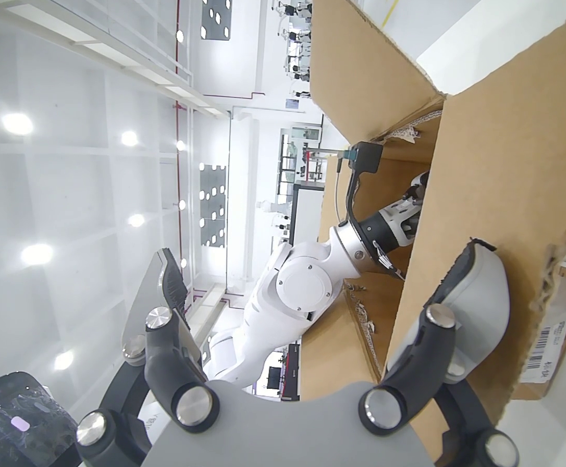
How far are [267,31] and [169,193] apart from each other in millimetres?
3883

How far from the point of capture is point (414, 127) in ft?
0.771

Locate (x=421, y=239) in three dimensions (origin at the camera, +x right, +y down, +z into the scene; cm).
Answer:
(9.0, 0.6, 16.0)

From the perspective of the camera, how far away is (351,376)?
0.840 feet

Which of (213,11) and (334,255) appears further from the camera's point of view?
(213,11)

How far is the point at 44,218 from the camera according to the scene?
3.301m

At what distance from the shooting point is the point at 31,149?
3.039m

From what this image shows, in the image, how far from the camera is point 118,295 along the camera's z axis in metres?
4.529

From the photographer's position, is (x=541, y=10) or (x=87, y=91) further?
(x=87, y=91)

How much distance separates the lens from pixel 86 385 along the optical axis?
406.2 cm

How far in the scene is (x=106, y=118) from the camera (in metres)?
3.925

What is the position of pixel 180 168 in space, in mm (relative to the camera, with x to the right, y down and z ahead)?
(-2321, -1373, 5745)

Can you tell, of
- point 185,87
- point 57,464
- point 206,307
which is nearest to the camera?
point 57,464

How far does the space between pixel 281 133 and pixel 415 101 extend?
5634 millimetres

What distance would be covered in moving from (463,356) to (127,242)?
534.3cm

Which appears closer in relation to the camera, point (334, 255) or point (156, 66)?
point (334, 255)

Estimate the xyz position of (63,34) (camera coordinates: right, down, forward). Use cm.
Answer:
(-280.9, -252.1, 300.3)

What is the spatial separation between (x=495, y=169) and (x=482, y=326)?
0.071 m

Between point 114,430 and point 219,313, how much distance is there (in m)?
6.742

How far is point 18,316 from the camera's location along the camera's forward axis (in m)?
3.092

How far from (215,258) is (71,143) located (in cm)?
400.5

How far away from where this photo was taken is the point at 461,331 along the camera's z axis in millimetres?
78

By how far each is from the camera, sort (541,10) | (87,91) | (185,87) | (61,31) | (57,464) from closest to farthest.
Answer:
(541,10) → (57,464) → (61,31) → (87,91) → (185,87)
